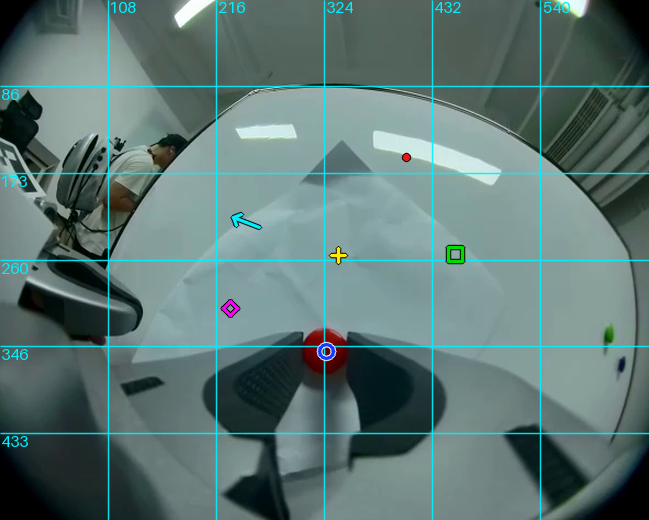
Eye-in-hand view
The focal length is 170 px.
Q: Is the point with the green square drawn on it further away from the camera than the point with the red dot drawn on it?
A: no
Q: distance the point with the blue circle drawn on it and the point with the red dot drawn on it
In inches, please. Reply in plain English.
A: I'd say 7.8 in.
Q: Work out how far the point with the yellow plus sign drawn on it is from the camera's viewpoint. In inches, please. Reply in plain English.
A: The camera is 4.9 in from the point with the yellow plus sign drawn on it.
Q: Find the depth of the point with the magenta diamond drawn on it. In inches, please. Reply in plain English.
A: About 4.8 in.
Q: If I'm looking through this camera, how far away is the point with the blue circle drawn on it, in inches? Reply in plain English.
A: About 4.1 in.
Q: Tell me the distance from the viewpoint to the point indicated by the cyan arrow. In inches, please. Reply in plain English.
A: I'd estimate 6.1 in.
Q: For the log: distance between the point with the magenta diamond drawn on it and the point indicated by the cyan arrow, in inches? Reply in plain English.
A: I get 3.6 in.
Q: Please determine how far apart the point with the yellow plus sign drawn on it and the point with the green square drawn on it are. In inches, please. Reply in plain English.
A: That's roughly 3.7 in.
